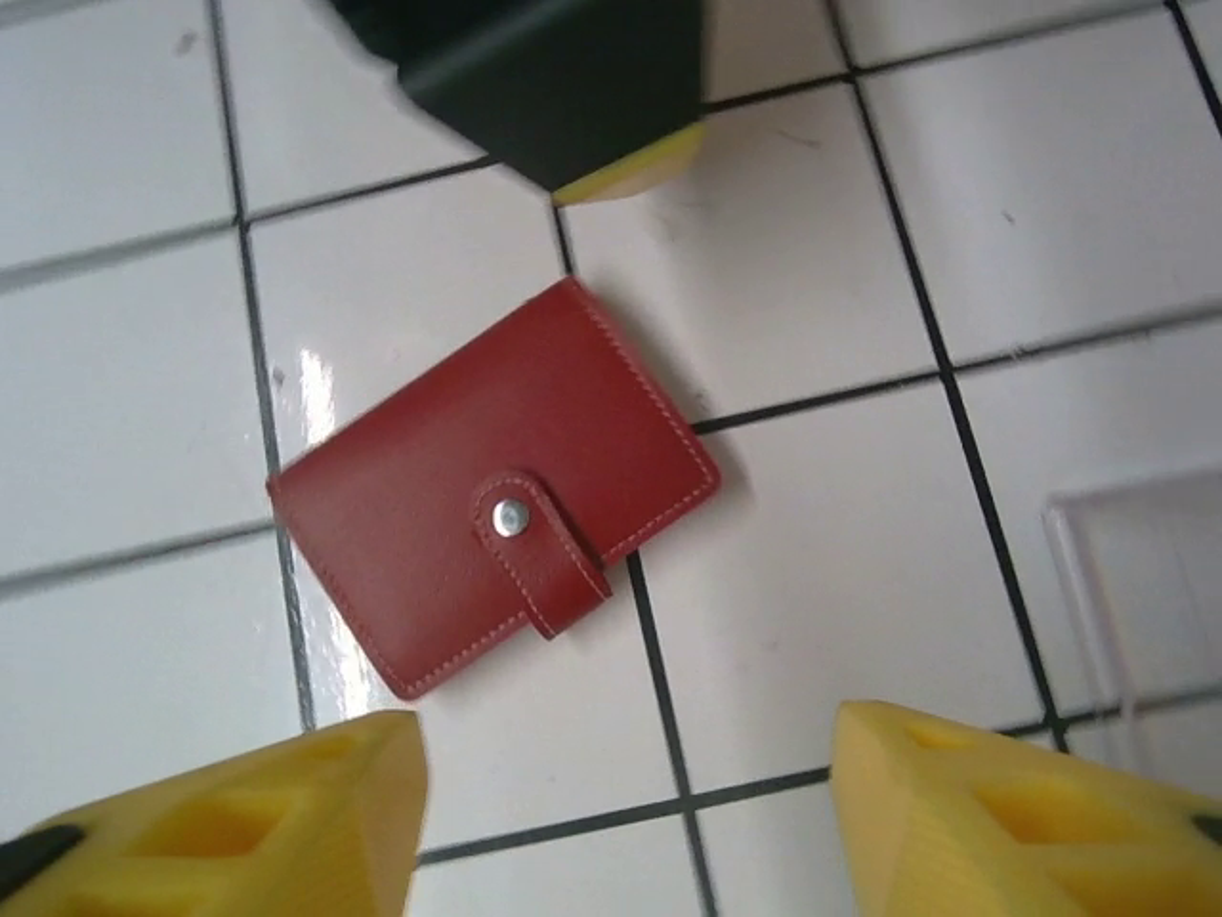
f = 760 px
(1) Does the red card holder measure less than 5 cm from side to side? Yes or no?
Solution: no
(2) How far into the scene is the red card holder, counting from the camera? A rough figure will do.
Solution: 20 cm
